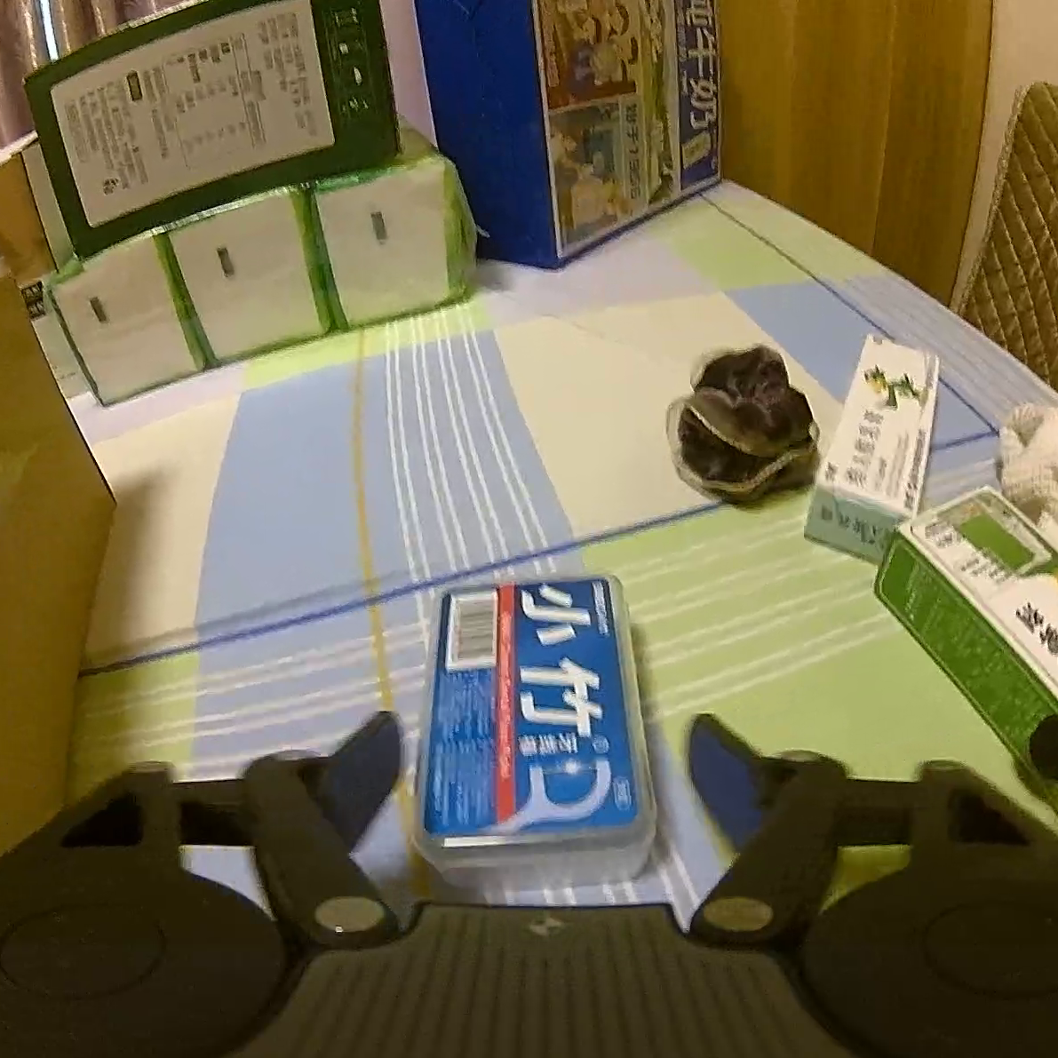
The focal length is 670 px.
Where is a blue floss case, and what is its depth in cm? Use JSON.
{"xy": [533, 720], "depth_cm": 15.6}
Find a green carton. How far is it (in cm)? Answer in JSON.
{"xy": [206, 116], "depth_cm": 25.9}
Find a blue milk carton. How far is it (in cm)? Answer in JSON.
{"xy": [562, 123], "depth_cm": 34.7}
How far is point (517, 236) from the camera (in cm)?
40.3
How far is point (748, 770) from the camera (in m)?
0.106
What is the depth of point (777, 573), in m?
0.222
